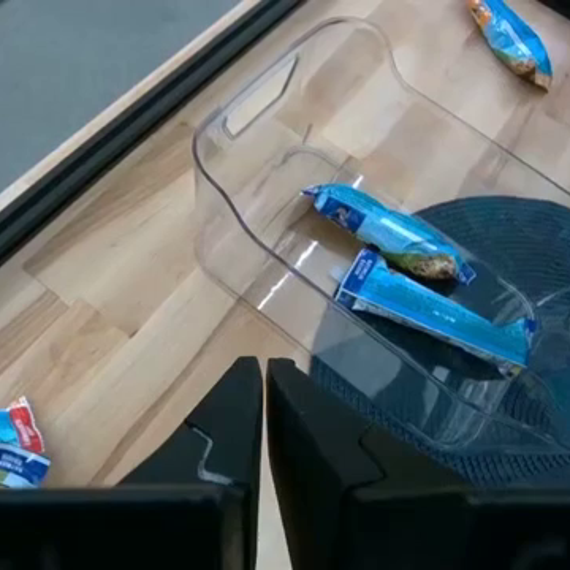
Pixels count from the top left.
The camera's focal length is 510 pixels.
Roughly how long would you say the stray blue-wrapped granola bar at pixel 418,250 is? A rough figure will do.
Roughly 117 mm.

